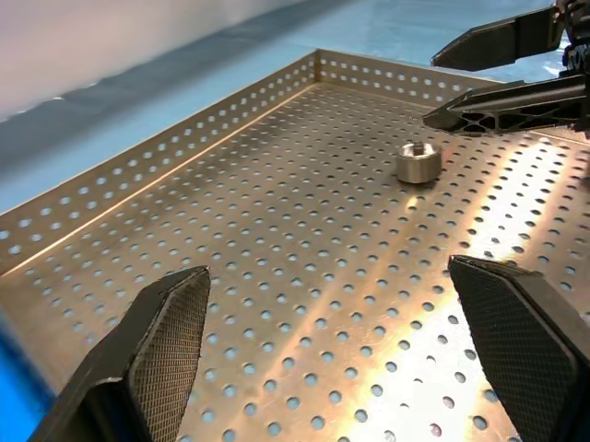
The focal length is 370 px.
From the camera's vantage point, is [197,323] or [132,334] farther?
[197,323]

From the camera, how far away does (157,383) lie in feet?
0.221

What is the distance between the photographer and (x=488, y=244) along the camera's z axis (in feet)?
0.776

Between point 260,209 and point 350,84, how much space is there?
22.7 cm

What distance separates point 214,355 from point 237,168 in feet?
0.565

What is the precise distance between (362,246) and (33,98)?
0.458 m

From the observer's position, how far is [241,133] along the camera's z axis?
35.9 centimetres

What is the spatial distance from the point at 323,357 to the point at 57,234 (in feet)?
0.702

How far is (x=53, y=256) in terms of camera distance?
0.839 feet

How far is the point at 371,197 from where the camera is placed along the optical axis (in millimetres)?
277

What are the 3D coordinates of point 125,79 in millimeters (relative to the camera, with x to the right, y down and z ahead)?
(-232, -193, 484)

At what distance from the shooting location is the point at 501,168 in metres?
0.295

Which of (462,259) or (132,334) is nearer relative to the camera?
(132,334)

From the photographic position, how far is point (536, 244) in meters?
0.233

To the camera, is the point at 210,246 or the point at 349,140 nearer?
the point at 210,246

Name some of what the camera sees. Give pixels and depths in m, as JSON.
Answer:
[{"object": "roller", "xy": [418, 162], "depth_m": 0.276}]

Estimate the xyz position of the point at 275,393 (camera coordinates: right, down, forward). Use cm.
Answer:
(-1.1, 8.4, 17.6)

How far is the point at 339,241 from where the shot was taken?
0.810ft
